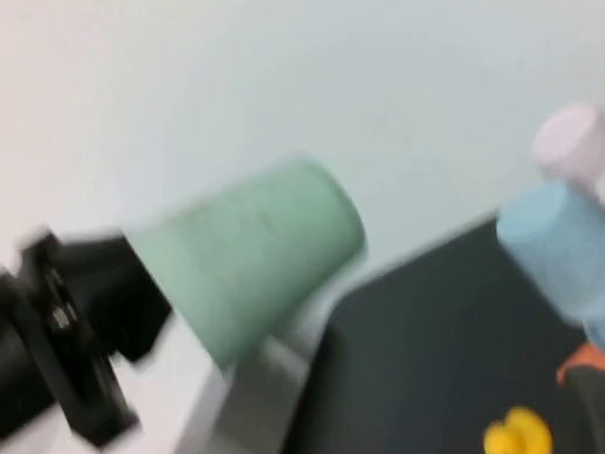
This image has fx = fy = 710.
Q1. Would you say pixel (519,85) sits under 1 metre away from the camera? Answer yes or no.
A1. yes

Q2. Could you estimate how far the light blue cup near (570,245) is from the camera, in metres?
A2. 0.377

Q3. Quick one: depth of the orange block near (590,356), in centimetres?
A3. 42.1

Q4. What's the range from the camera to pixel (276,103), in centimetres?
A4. 63.0

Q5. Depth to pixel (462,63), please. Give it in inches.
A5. 21.5

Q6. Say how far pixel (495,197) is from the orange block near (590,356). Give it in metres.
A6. 0.238

